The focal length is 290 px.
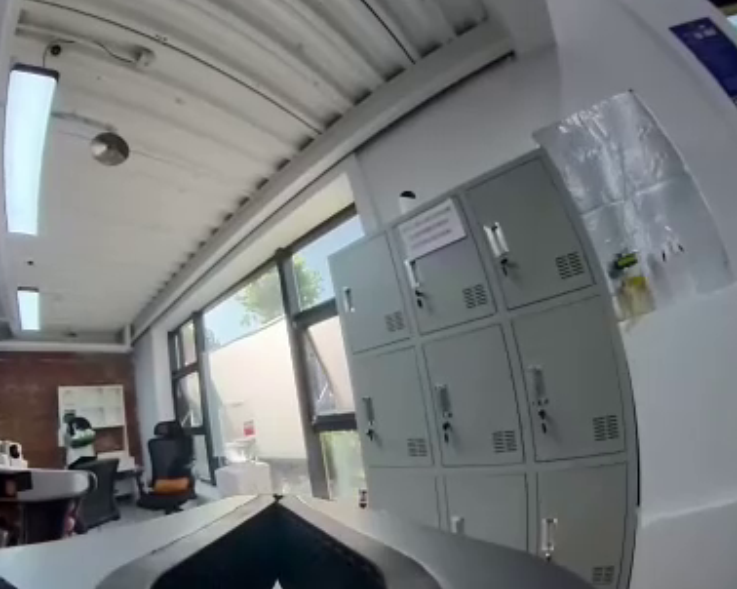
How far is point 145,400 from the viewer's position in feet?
10.80

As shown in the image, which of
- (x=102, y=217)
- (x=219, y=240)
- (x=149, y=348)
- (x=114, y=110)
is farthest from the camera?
(x=149, y=348)

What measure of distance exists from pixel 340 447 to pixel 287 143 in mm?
2180

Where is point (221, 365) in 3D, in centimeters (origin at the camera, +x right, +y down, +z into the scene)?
(-163.1, 77.7, 294.2)

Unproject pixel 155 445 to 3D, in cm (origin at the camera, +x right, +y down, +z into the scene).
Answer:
(-217.8, 155.3, 226.0)

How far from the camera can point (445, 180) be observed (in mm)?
1560

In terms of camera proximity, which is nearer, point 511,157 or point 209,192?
point 511,157

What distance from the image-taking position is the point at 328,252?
236.3 centimetres

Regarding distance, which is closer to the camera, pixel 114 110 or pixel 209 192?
pixel 114 110

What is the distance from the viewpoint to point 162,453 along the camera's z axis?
7.336 ft

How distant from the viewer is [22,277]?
171.1 centimetres

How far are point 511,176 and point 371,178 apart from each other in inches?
39.93

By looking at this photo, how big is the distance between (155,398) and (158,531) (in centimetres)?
438.4

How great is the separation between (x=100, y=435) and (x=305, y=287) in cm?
389.9

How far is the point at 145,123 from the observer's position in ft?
4.29

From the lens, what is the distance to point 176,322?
3.44m

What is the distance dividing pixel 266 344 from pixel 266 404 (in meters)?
0.57

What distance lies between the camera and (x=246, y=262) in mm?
2565

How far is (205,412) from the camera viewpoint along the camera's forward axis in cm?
288.7

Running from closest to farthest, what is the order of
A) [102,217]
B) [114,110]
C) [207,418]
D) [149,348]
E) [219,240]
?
[114,110]
[102,217]
[219,240]
[207,418]
[149,348]

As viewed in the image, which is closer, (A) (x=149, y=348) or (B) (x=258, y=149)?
(B) (x=258, y=149)

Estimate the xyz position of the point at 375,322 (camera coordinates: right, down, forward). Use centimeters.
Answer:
(2.7, 10.6, 113.5)

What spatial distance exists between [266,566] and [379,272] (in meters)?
1.11
